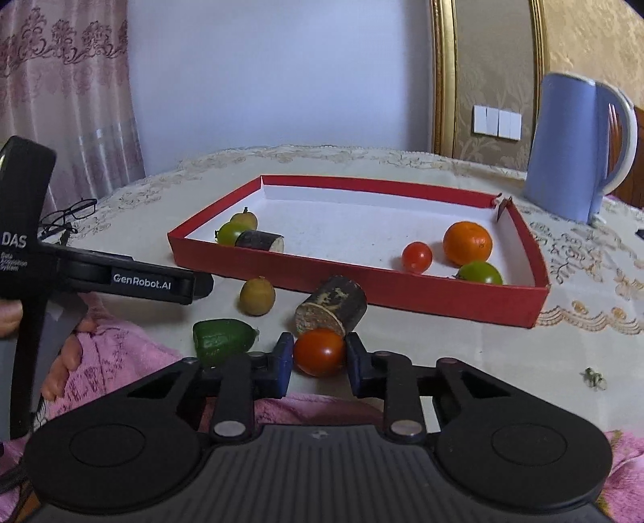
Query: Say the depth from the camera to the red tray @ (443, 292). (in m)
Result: 0.18 m
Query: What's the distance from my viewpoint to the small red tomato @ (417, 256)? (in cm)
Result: 23 cm
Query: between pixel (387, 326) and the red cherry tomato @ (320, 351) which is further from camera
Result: Pixel (387, 326)
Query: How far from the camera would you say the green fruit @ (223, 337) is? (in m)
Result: 0.16 m
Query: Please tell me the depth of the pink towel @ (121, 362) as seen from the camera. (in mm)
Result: 155 mm
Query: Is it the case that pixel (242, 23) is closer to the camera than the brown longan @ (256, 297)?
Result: Nope
